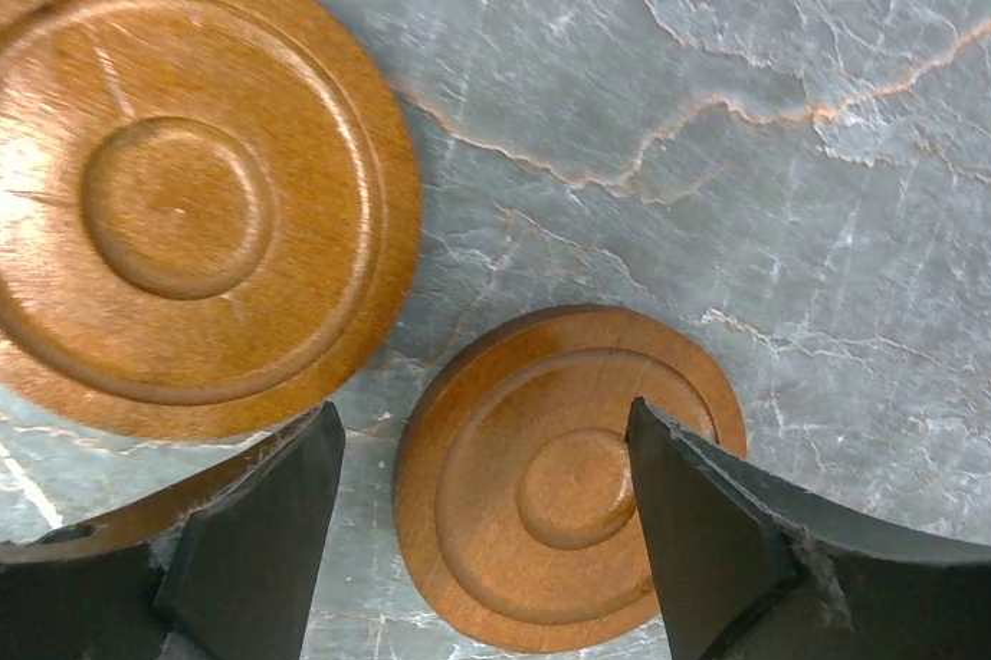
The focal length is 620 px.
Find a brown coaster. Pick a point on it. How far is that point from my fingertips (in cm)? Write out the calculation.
Where the fingertips would meet: at (483, 417), depth: about 15.0 cm
Brown coaster: at (517, 509), depth: about 18.1 cm
Forward = object depth - fingertip depth = 18.1 - 15.0 = 3.1 cm
Right of the fingertips: about 0.9 cm
Down from the fingertips: about 3.1 cm
Straight-line distance = sqrt(forward^2 + right^2 + down^2) = sqrt(3.1^2 + 0.9^2 + 3.1^2) = 4.5 cm
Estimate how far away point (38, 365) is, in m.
0.138
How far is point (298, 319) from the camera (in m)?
0.152
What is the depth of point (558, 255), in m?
0.173
